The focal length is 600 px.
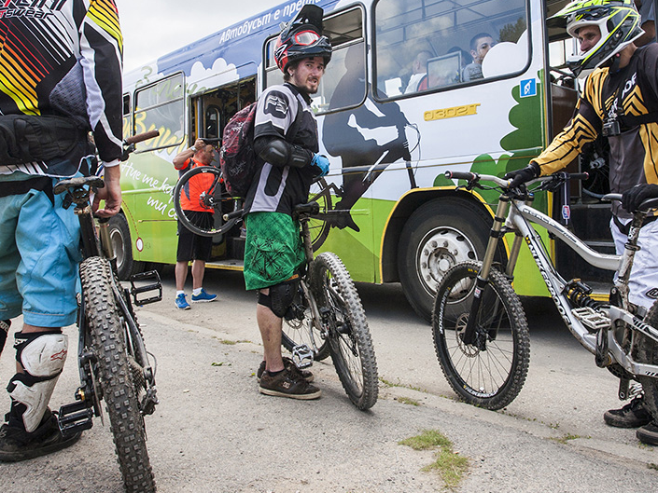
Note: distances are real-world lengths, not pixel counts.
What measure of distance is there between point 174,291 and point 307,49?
17.7 ft

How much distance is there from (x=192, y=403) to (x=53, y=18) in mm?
1960

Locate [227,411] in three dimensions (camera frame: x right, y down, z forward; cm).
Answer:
(-50, 81, 312)

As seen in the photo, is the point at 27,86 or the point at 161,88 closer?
the point at 27,86

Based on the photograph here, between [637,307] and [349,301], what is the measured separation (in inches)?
51.3

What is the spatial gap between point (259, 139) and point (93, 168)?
32.8 inches

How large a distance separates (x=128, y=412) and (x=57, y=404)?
62.1 inches

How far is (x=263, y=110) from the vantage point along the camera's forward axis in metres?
3.15

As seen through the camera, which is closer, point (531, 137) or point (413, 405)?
point (413, 405)

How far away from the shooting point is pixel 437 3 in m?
4.94

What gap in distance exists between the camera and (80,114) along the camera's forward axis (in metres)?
2.50

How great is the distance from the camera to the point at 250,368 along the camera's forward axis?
384 cm

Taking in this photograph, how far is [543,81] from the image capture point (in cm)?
423

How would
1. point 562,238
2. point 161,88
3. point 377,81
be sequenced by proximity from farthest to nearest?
1. point 161,88
2. point 377,81
3. point 562,238

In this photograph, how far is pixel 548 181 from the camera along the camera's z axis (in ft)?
9.92

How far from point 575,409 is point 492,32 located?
116 inches

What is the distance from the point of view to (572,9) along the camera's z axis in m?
2.86

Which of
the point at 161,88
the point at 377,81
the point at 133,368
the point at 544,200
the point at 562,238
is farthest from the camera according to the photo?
the point at 161,88

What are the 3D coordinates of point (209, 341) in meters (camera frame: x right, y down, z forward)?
(-0.87, 0.69, 4.60)

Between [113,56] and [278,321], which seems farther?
[278,321]

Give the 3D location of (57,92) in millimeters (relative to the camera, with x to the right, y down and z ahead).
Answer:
(-1072, -615, 2431)

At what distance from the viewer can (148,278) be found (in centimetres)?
269

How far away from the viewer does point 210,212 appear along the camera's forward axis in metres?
6.70
